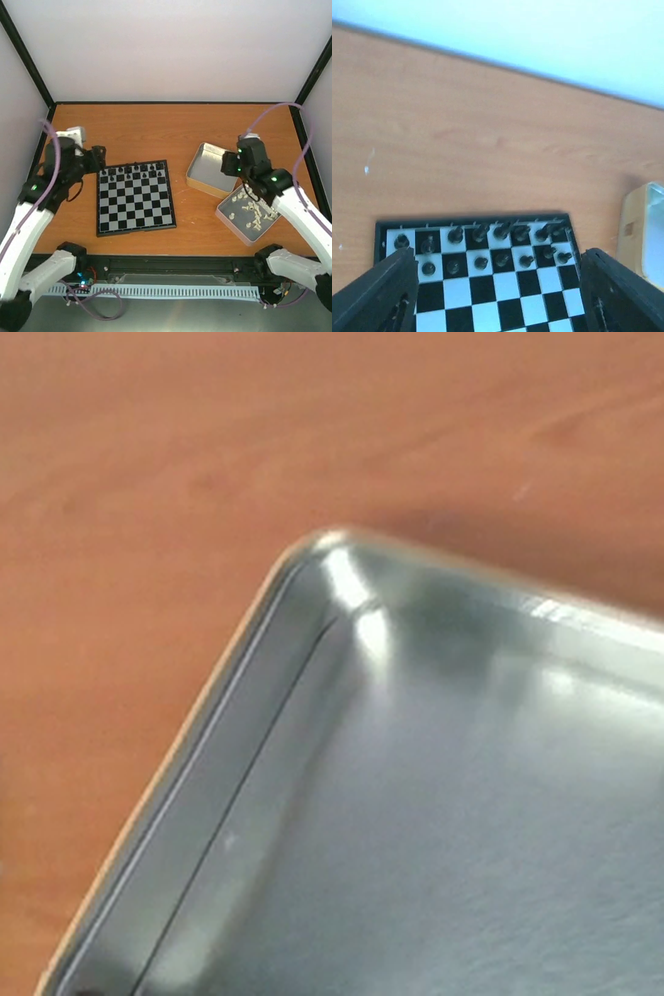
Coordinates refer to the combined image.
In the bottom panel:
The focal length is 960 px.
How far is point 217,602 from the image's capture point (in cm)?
38.5

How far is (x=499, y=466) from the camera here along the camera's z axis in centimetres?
37.6

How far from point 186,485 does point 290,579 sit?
11.9cm

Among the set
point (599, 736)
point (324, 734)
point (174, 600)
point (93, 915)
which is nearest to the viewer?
point (93, 915)

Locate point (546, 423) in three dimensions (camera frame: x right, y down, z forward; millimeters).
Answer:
(86, -96, 379)

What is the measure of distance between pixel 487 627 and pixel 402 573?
0.119ft

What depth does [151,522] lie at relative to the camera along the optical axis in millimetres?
413

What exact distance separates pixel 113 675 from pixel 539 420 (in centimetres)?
19.7

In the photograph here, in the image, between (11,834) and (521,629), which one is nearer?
(521,629)

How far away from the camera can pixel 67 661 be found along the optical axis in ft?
1.29

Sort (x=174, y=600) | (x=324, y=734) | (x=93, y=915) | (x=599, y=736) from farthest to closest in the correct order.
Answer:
1. (x=174, y=600)
2. (x=324, y=734)
3. (x=599, y=736)
4. (x=93, y=915)

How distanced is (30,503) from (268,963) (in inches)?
9.39

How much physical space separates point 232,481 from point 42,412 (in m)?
0.11

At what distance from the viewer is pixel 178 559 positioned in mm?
400

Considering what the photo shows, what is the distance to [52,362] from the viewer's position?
18.73 inches

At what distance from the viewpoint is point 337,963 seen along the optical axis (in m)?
0.30

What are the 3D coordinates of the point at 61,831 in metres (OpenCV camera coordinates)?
(-0.099, 0.062, 0.358)

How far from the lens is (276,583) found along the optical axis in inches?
12.37

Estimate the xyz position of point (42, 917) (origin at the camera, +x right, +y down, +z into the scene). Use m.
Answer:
(-0.102, 0.090, 0.344)

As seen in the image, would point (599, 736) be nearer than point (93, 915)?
No

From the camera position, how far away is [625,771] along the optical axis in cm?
30.4

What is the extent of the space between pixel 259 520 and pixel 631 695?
0.553 feet

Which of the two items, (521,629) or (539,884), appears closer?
(539,884)
